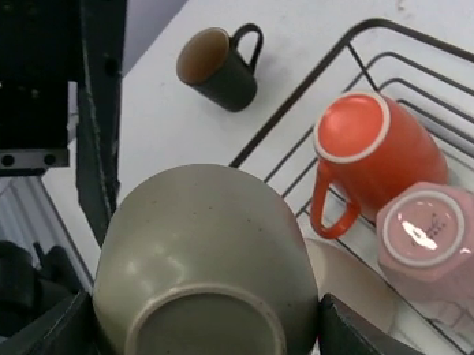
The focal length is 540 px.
1. Using pixel coordinates with the origin at the top-left corner, does the dark brown-black cup at (212, 66) have a larger x value than the pink cup at (451, 257)?
no
2. If a sheet were pulled sideways across the picture so it covered the orange cup at (372, 145) before the dark brown-black cup at (212, 66), which side would it come from, left or right?
right
3. If the pink cup at (451, 257) and the orange cup at (372, 145) got mixed up and traded places, where would the orange cup at (372, 145) sit relative to the pink cup at (451, 257) afterward, left or right?
right
4. Picture a shutter sliding down over the image from the top. Which gets covered first: the orange cup at (372, 145) or the dark brown-black cup at (212, 66)?
the dark brown-black cup
5. If the pink cup at (451, 257) and the dark brown-black cup at (212, 66) were slid sideways until both sat on one line of sight from the camera, which would block the view of the other, the dark brown-black cup at (212, 66) or the pink cup at (451, 257)?
the pink cup
